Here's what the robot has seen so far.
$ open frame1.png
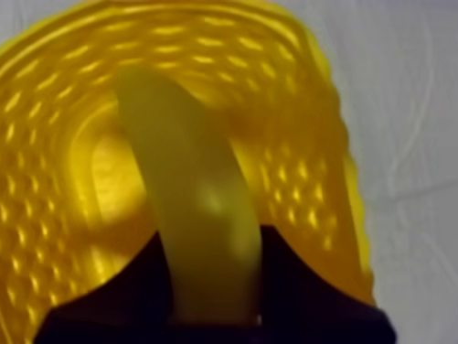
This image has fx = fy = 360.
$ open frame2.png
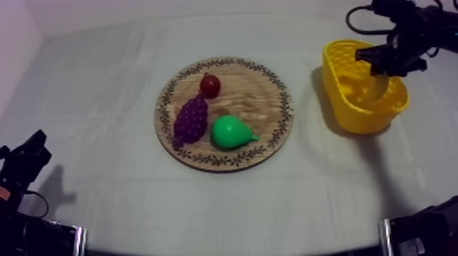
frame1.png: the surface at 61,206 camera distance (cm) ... 21.8
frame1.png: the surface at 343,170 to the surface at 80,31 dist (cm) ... 14.2
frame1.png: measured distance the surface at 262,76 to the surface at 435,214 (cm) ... 19.3
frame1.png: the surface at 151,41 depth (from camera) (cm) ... 19.0
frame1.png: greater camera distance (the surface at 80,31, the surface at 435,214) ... surface at 435,214
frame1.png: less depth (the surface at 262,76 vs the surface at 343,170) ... surface at 343,170
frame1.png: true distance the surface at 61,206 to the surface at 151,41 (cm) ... 12.2
